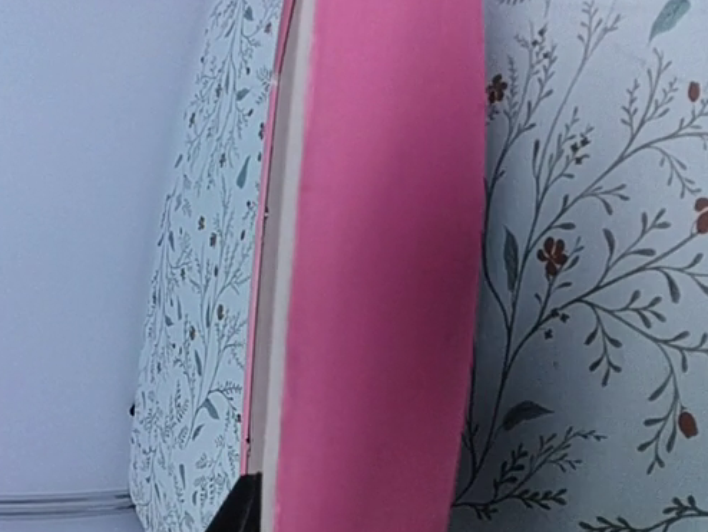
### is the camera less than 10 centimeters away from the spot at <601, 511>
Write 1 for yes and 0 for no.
0

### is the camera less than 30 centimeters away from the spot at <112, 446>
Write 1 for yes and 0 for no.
0

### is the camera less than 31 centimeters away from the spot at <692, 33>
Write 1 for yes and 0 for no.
1

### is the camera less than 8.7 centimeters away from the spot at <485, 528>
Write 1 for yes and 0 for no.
0

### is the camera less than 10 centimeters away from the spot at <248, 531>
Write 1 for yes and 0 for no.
1

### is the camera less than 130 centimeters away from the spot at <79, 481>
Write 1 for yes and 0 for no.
1

